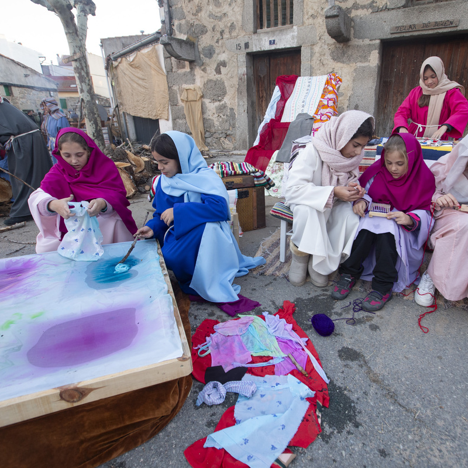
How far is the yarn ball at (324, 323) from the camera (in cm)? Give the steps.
Opposite edges: (311, 324), (334, 324)
Physical size ~ 14.2 cm
Size in pixels = 334 - 311 = 23 px
Focal length ~ 310 px
Distance = focal length * physical size / size in pixels = 310 * 14.2 / 23 = 191.4 cm
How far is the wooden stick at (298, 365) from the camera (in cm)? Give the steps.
Opposite edges: (287, 353), (307, 376)
Physical size ~ 16.4 cm
Size in pixels = sqrt((307 - 287)**2 + (376 - 353)**2) = 30 px
Distance = focal length * physical size / size in pixels = 310 * 16.4 / 30 = 169.5 cm
